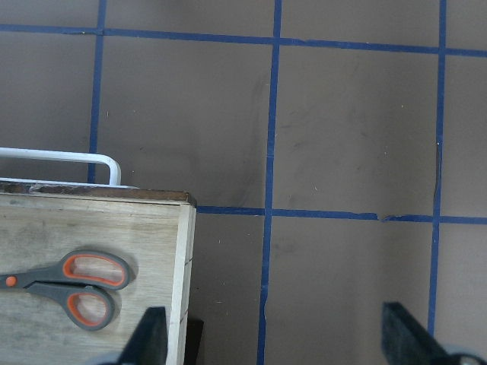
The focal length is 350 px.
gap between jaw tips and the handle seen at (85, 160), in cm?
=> about 27.5 centimeters
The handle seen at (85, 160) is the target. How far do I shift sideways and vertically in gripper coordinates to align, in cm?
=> left 17.4 centimeters / up 5.8 centimeters
